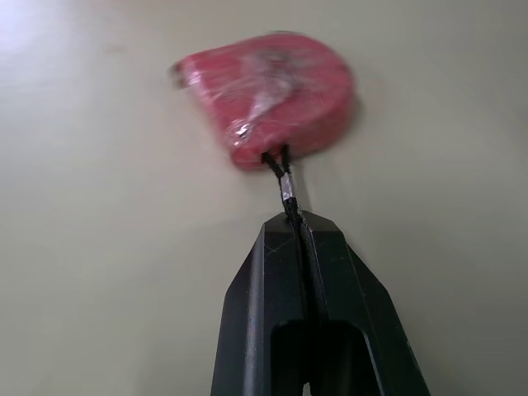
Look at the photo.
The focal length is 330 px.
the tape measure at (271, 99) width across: 5.7 cm
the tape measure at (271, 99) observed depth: 11.3 cm
